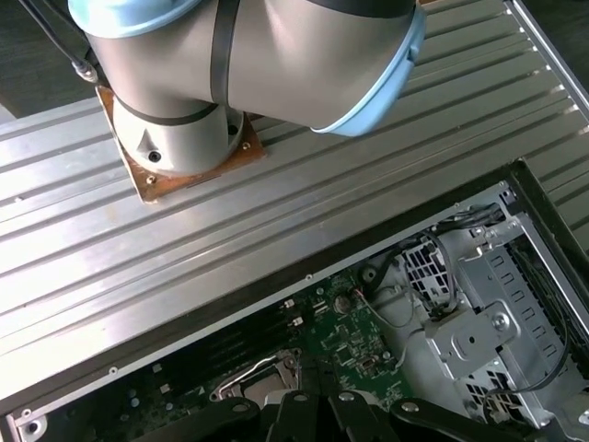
point (243,97) depth value	29.0 cm
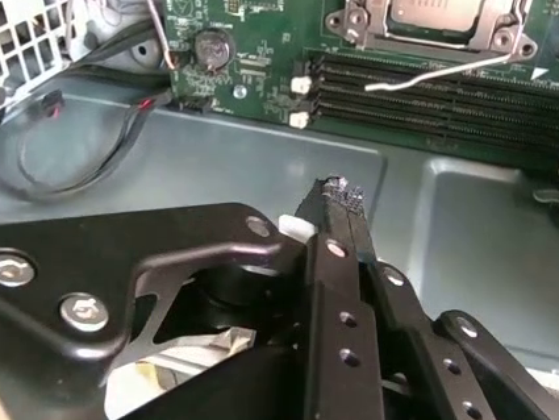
point (75,396) depth value	6.9 cm
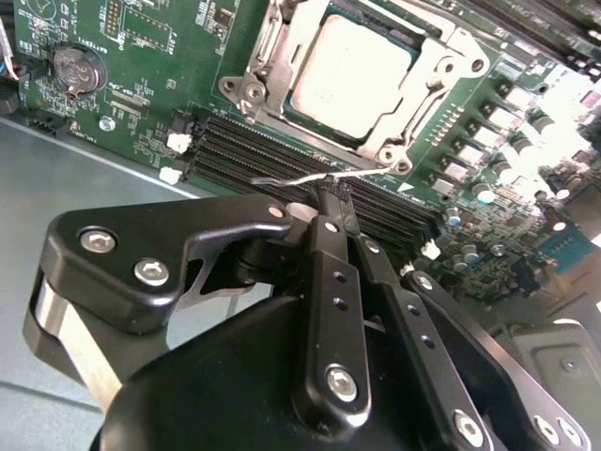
point (425,60) depth value	15.1 cm
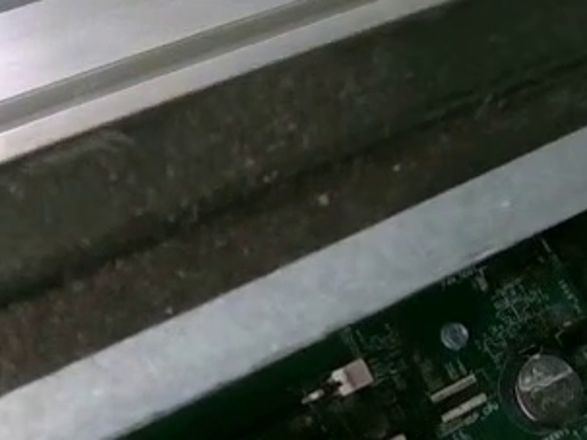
point (99,22) depth value	24.9 cm
